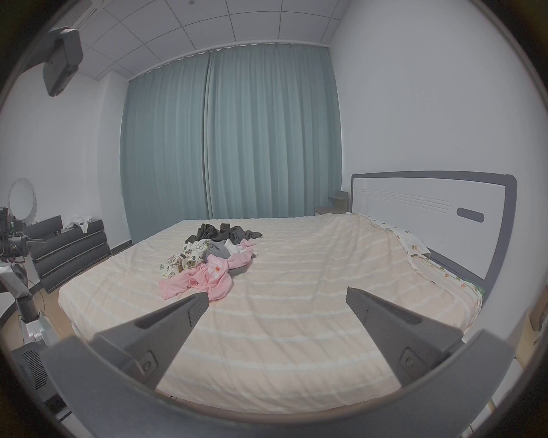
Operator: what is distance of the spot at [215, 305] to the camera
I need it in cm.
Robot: Its depth is about 41.4 cm.
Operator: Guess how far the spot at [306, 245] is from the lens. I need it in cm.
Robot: Its depth is about 84.1 cm.
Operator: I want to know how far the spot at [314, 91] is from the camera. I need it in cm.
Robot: About 150.1 cm.
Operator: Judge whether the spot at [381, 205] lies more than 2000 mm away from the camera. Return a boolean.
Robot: False
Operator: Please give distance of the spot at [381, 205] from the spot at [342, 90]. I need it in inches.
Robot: About 59.5 in apart.
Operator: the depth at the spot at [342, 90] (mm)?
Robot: Approximately 1347 mm.
